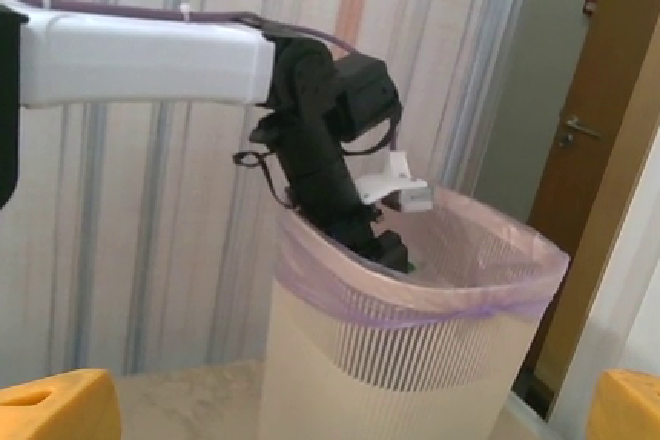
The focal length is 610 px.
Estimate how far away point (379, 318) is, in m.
0.48
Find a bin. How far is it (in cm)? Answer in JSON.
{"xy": [384, 384], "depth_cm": 50.3}
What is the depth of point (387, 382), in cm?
50.2
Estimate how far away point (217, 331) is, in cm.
87.2
